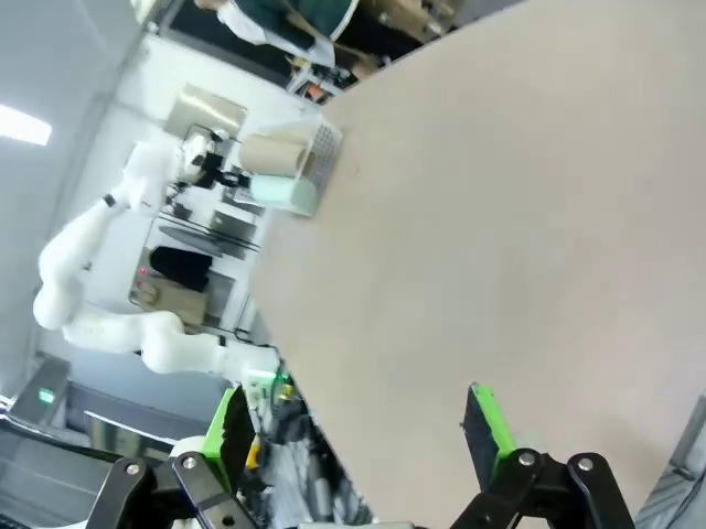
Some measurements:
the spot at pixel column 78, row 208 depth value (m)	3.60
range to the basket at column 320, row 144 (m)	0.79
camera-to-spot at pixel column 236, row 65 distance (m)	3.90
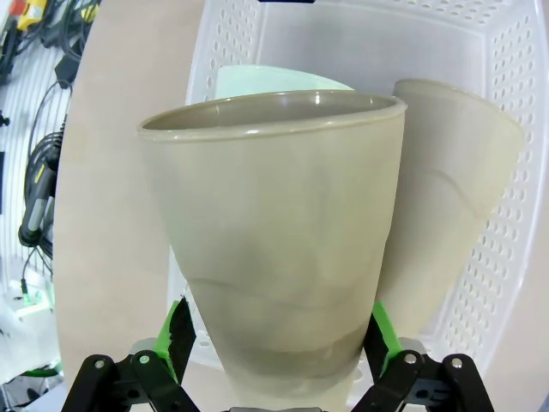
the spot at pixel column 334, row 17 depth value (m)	0.22
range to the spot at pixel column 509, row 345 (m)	0.21
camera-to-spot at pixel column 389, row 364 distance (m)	0.09
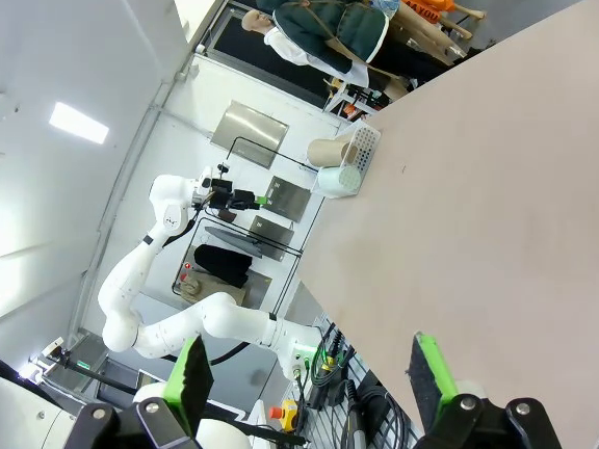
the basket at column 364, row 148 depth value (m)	1.00
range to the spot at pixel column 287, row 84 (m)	4.56
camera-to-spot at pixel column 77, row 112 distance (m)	2.41
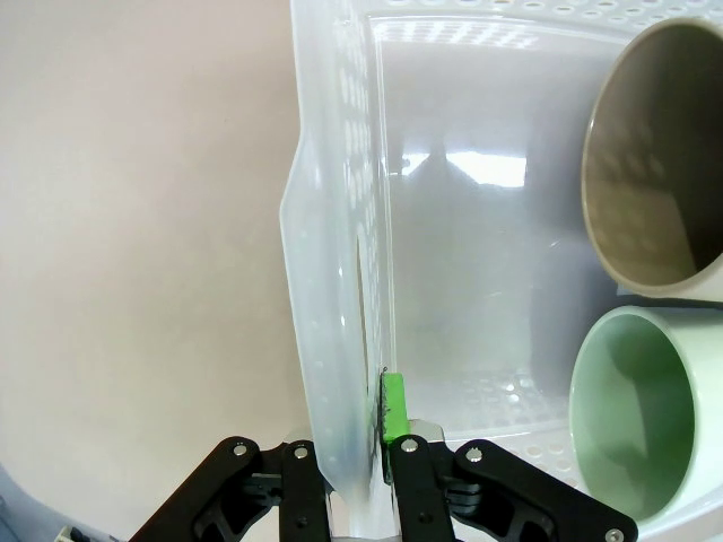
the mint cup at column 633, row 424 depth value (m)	0.16
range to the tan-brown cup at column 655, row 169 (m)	0.14
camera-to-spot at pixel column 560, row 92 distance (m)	0.16
